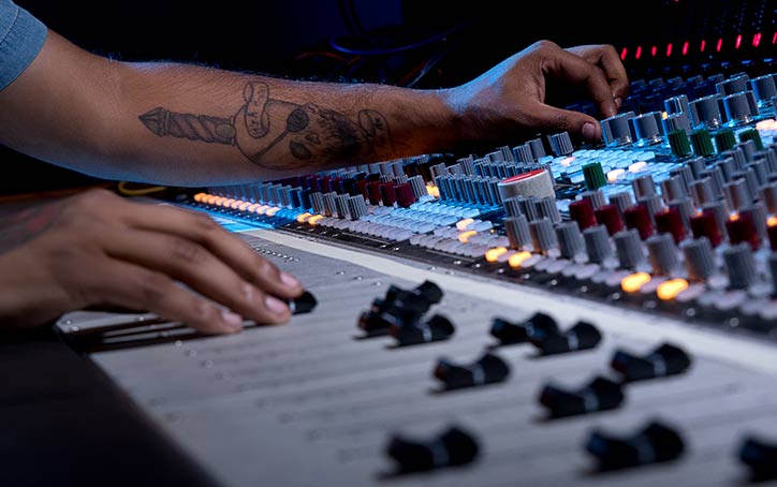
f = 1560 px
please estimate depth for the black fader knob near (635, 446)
Its depth is about 38.9 centimetres.
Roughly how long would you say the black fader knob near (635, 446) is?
Estimated 2.4 centimetres.
